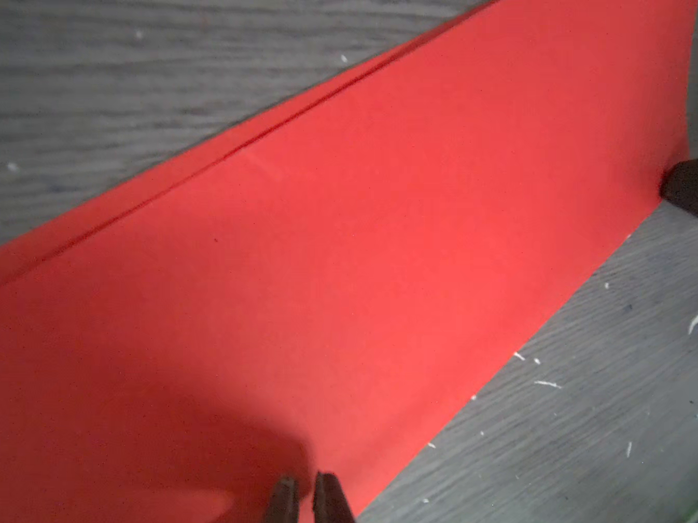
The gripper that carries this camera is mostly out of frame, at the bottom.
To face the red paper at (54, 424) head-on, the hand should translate 1.9 in to the left and 1.5 in up.
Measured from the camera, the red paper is 2.7 in away.
